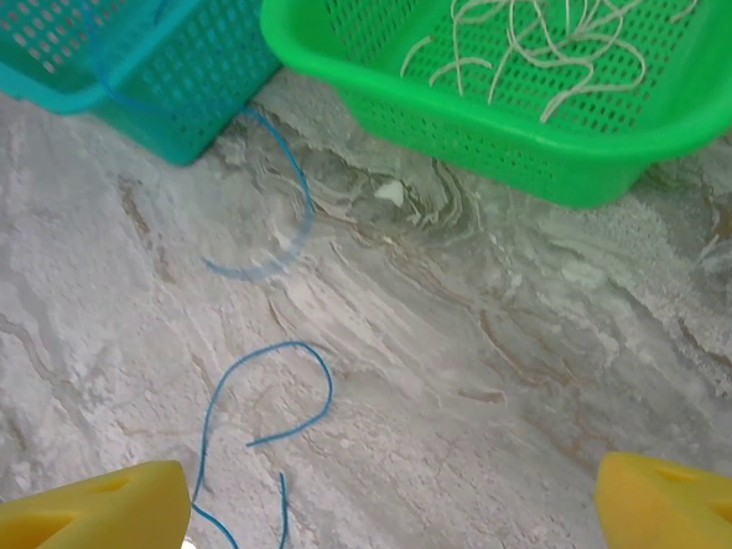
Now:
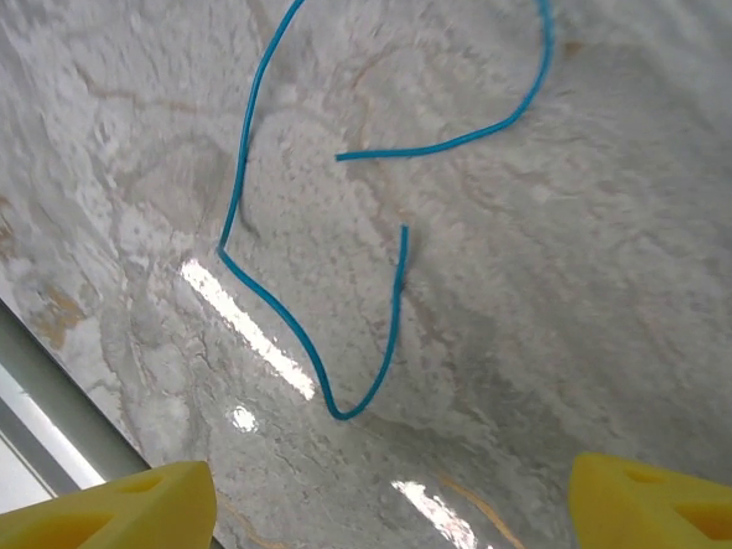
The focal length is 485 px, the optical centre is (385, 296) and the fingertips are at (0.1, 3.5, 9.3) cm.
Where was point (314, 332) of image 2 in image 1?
[245, 540]
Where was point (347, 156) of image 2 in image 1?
[254, 443]
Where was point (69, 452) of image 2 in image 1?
out of view
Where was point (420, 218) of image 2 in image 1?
[291, 467]
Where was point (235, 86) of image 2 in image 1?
[198, 417]
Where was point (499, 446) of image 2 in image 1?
out of view
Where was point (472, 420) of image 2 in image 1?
out of view
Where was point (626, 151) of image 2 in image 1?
[378, 415]
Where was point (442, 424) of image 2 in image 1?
out of view
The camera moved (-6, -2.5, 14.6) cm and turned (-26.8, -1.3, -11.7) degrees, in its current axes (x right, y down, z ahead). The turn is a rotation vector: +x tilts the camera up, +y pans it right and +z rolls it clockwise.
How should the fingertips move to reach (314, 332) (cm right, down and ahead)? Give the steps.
Same point in image 1: (245, 540)
Lens distortion: small
Without the rotation = (245, 540) rotated by (26.8, 1.3, 11.7) degrees = (250, 268)
Parallax in x = 250 - 314 = -64 px
Pixels from centre = 250 - 385 = -135 px
Depth = (focal length * move right - pixels from centre * move ahead) / parallax = (485 * (-6) - (-135) * 14.6) / (-64) = (-2910 - (-1971)) / (-64) = -939 / (-64) = 14.7 cm
Right of the camera = (x - centre x) * depth / focal length = (314 - 385) * 14.7 / 485 = -2.2 cm
Down from the camera = (y - centre y) * depth / focal length = (332 - 296) * 14.7 / 485 = 1.1 cm
From the fingertips = (right, down, depth) - fingertips = (-2.2, 1.1, 14.7) - (0.1, 3.5, 9.3) = (-2.3, -2.4, 5.4) cm
Would the fingertips close on that exact spot? no
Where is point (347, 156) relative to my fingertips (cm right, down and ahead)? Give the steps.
Same point in image 1: (254, 443)
Lens distortion: small
Without the rotation = (254, 443) rotated by (26.8, 1.3, 11.7) degrees = (265, 184)
Parallax in x = 265 - 347 = -82 px
Pixels from centre = 265 - 385 = -120 px
Depth = (focal length * move right - pixels from centre * move ahead) / parallax = (485 * (-6) - (-120) * 14.6) / (-82) = (-2910 - (-1752)) / (-82) = -1158 / (-82) = 14.1 cm
Right of the camera = (x - centre x) * depth / focal length = (347 - 385) * 14.1 / 485 = -1.1 cm
Down from the camera = (y - centre y) * depth / focal length = (156 - 296) * 14.1 / 485 = -4.1 cm
From the fingertips = (right, down, depth) - fingertips = (-1.1, -4.1, 14.1) - (0.1, 3.5, 9.3) = (-1.2, -7.6, 4.8) cm
Would the fingertips close on that exact spot? no
